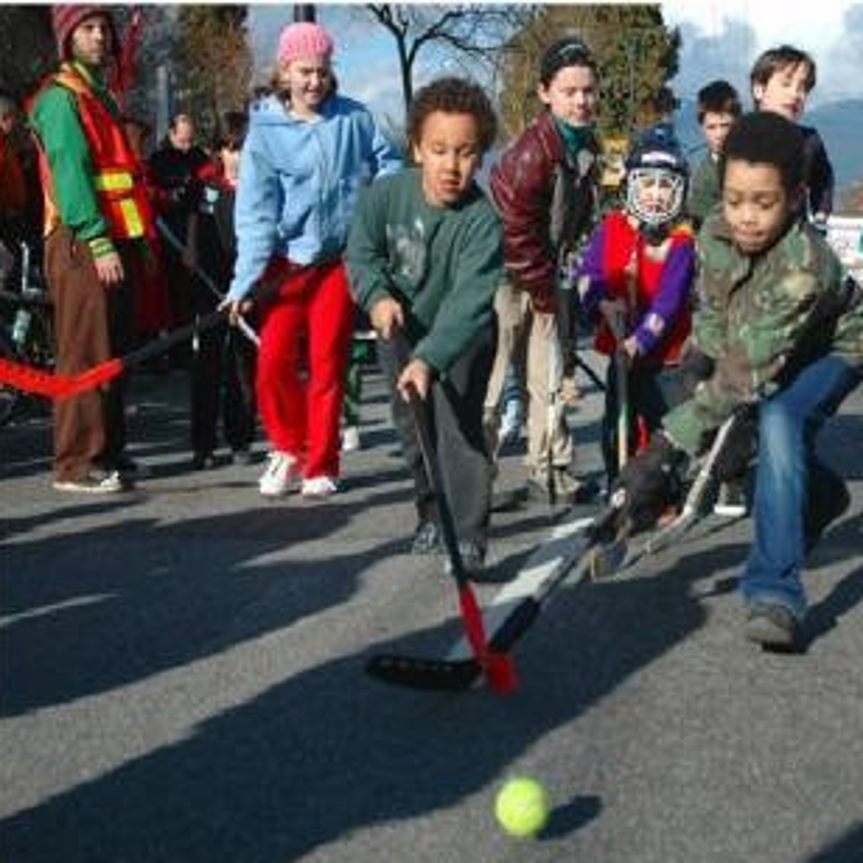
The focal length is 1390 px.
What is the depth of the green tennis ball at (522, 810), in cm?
277.0
